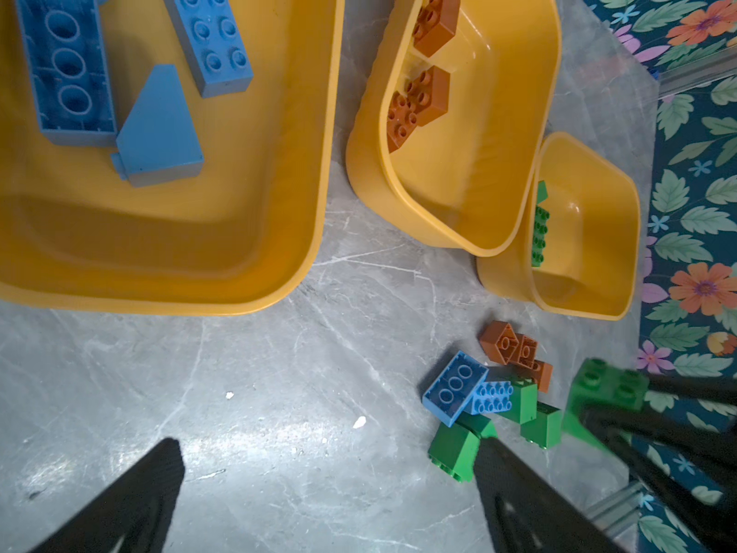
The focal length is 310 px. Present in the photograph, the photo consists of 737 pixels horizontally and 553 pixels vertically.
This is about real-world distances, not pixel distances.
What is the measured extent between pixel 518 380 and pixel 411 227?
236mm

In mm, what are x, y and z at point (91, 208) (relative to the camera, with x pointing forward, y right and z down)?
(157, -156, -36)

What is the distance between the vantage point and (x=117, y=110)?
6.43 inches

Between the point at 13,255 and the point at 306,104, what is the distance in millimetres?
167

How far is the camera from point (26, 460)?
145mm

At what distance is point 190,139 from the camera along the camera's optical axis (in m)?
0.158

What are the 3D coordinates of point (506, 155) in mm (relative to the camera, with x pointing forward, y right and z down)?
(315, 130, -109)

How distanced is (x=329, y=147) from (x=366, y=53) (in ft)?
0.472

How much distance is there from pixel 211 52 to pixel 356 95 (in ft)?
0.394

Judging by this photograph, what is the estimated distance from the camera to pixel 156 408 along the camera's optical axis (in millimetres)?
181

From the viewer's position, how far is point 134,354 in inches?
6.84

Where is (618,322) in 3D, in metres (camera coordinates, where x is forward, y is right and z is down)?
(0.587, 0.428, 0.075)

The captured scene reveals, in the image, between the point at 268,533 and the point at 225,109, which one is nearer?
the point at 225,109

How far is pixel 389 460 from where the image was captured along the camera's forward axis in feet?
0.968

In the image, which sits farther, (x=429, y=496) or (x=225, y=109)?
(x=429, y=496)

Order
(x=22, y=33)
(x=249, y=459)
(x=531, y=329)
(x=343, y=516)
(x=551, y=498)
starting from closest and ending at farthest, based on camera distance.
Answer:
(x=551, y=498)
(x=22, y=33)
(x=249, y=459)
(x=343, y=516)
(x=531, y=329)

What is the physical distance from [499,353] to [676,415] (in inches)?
21.10

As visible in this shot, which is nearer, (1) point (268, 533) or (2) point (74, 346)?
(2) point (74, 346)

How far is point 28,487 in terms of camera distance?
14.6 centimetres

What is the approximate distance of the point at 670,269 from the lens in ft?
2.165

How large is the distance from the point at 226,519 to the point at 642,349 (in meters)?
0.796

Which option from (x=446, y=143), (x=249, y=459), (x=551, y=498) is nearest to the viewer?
(x=551, y=498)

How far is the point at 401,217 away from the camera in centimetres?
24.0
